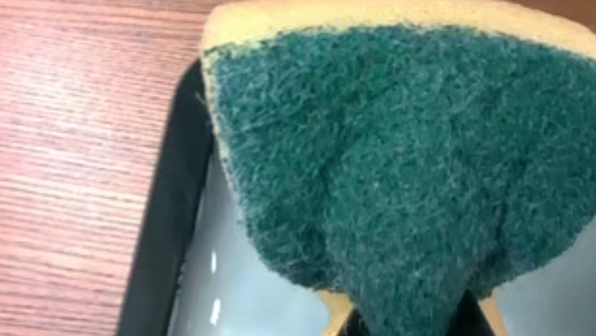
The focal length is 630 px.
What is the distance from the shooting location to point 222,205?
26.1cm

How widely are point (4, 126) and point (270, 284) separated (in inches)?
4.94

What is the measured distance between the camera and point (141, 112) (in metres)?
0.27

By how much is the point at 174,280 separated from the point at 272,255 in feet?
0.60

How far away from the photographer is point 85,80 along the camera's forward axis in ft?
0.91

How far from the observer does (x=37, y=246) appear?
0.27 m

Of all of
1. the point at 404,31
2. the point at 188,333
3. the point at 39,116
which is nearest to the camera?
the point at 404,31

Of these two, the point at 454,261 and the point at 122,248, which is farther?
the point at 122,248

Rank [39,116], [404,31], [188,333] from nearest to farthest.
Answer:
[404,31] < [188,333] < [39,116]

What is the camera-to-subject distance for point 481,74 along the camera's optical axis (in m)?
0.07

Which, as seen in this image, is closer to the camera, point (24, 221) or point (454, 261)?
point (454, 261)

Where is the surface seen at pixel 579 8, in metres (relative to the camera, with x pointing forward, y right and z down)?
(0.263, 0.127, -0.072)

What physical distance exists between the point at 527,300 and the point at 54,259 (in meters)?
0.18

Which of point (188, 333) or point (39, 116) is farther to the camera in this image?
point (39, 116)

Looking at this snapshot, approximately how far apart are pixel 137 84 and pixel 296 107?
8.53 inches

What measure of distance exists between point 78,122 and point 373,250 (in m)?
0.22

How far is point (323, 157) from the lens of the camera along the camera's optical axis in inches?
2.91

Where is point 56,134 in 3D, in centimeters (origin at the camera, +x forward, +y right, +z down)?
(27.5, -9.5, -1.5)

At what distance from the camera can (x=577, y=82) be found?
0.07m

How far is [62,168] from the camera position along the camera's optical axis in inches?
10.72

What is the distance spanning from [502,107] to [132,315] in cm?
18.1

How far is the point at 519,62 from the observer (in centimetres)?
6.7

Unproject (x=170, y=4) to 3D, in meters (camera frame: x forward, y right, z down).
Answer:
(0.279, -0.054, -0.071)
